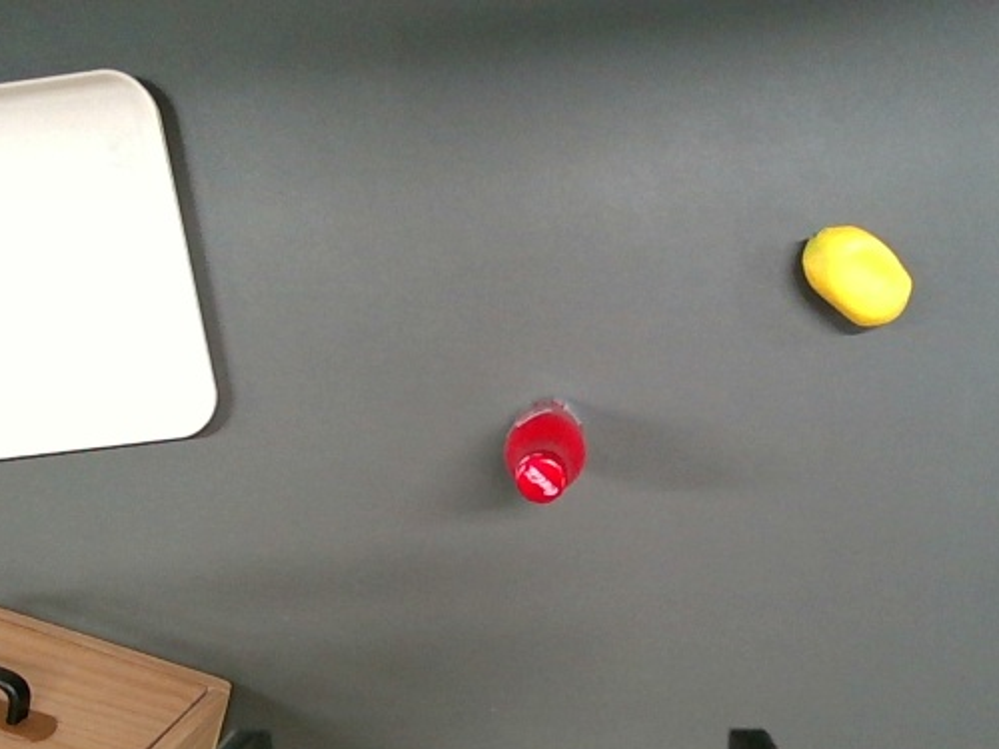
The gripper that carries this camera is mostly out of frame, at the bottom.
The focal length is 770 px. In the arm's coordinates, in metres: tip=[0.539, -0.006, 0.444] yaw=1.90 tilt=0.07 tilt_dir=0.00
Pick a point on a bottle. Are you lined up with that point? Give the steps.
Bottle: at (546, 454)
Where the gripper would land: (538, 468)
Offset right in the image ≈ 0.004 m
Offset up in the image ≈ 0.007 m
Image right, in the arm's axes = (cos(yaw), sin(yaw)) = (cos(1.90), sin(1.90)) = (-0.323, 0.946)
Image up, in the arm's axes = (-sin(yaw), cos(yaw)) = (-0.946, -0.323)
Move = offset right * image right + offset up * image up = 0.004 * (-0.323, 0.946) + 0.007 * (-0.946, -0.323) = (-0.008, 0.002) m
New position = tip + move = (0.539, -0.006) + (-0.008, 0.002) = (0.531, -0.004) m
Length of the move = sqrt((-0.008)^2 + 0.002^2) = 0.008 m
Lined up (within 0.02 m)? 0.008 < 0.02, so yes
